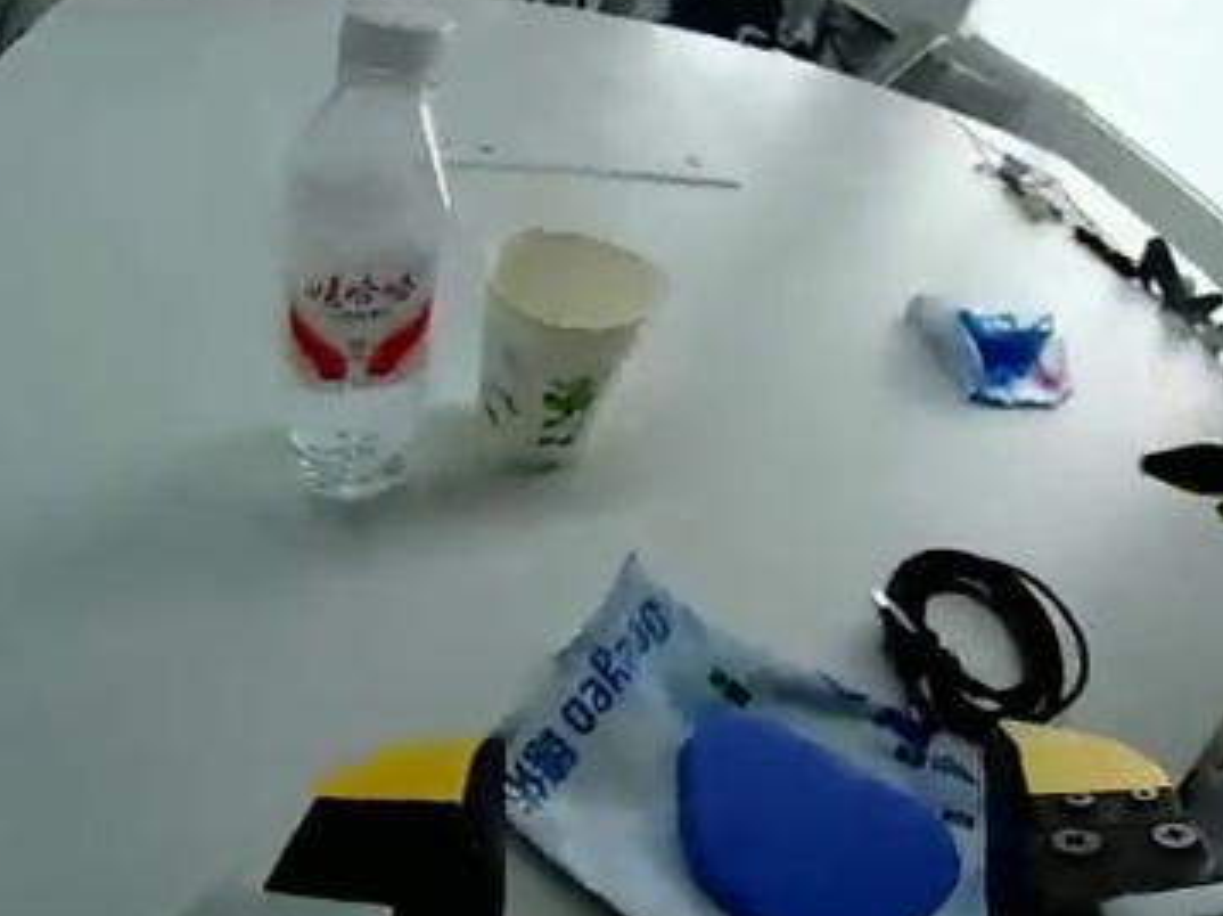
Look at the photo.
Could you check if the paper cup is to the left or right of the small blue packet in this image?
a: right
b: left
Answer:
b
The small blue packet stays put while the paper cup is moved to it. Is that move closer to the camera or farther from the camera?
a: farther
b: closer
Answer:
a
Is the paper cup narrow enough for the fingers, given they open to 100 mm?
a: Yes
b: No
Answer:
a
